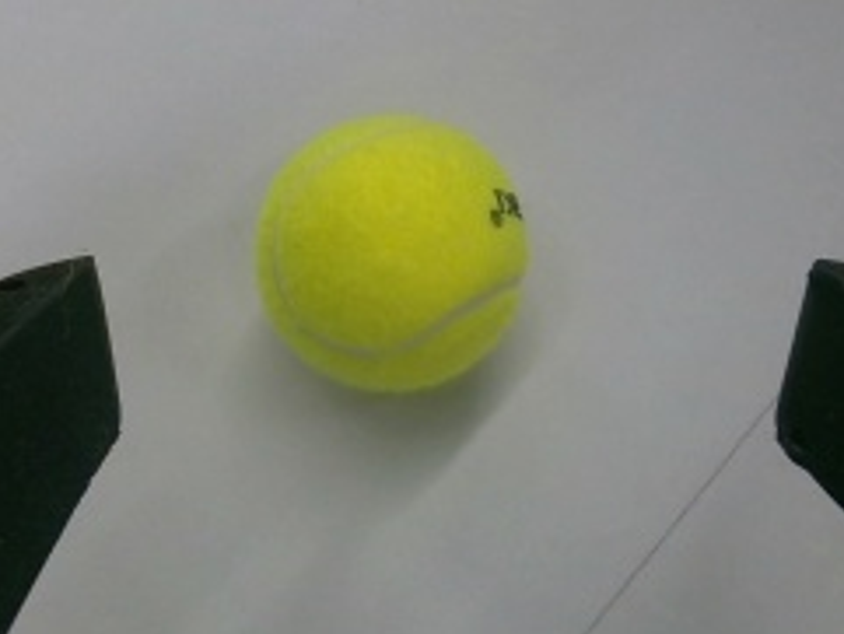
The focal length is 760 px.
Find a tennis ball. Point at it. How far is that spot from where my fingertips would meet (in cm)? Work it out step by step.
Where the fingertips would meet: at (433, 328), depth ≈ 10.8 cm
Tennis ball: at (390, 243), depth ≈ 15.6 cm
Forward = object depth - fingertip depth = 15.6 - 10.8 = 4.8 cm
Right of the fingertips ≈ -0.7 cm
Down from the fingertips ≈ -1.9 cm
Distance = √(forward² + right² + down²) = √(4.8² + (-0.7)² + (-1.9)²) = 5.2 cm
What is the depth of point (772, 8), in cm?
28.0
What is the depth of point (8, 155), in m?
0.23
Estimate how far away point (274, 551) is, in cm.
18.8
